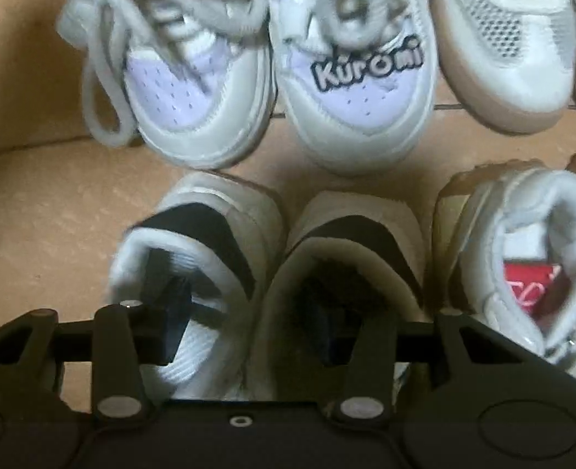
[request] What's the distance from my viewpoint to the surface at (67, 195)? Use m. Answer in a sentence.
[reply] The surface at (67, 195) has a depth from the camera of 0.213m.
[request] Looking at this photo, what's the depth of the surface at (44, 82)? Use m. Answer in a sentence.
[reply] The camera is separated from the surface at (44, 82) by 0.211m.
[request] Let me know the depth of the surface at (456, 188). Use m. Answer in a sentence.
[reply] The depth at the surface at (456, 188) is 0.182m.
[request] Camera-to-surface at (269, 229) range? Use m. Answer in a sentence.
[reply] The distance between the camera and the surface at (269, 229) comes out to 0.186m.
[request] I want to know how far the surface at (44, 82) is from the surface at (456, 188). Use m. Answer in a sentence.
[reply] Measured point to point, the surface at (44, 82) and the surface at (456, 188) are 0.246m apart.
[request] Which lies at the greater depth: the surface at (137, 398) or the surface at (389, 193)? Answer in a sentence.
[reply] Of the surface at (137, 398) and the surface at (389, 193), the one farther from the camera is the surface at (389, 193).
